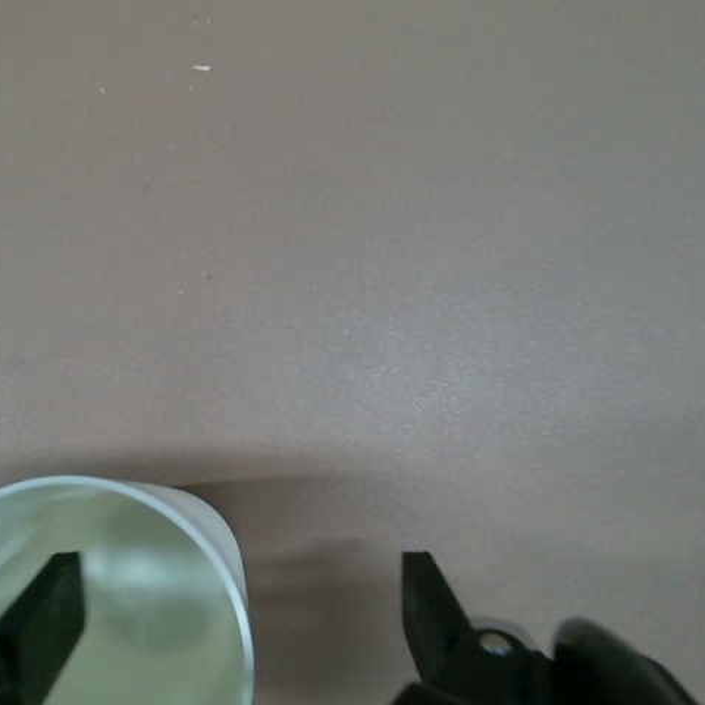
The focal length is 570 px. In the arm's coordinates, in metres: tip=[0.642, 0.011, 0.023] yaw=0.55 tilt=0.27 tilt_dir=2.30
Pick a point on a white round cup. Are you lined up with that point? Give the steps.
White round cup: at (165, 639)
Spot straight below the gripper: (240, 555)
Offset right in the image ≈ -0.028 m
Offset up in the image ≈ -0.031 m
Image right, in the arm's axes = (cos(yaw), sin(yaw)) = (cos(0.55), sin(0.55)) = (0.853, 0.523)
Image up, in the arm's axes = (-sin(yaw), cos(yaw)) = (-0.523, 0.853)
Move = offset right * image right + offset up * image up = -0.028 * (0.853, 0.523) + (-0.031) * (-0.523, 0.853) = (-0.008, -0.041) m
Target = tip + move = (0.642, 0.011) + (-0.008, -0.041) = (0.634, -0.030) m
Distance to move = sqrt((-0.008)^2 + (-0.041)^2) = 0.042 m
Lined up (within 0.02 m)? 0.042 >= 0.02, so no
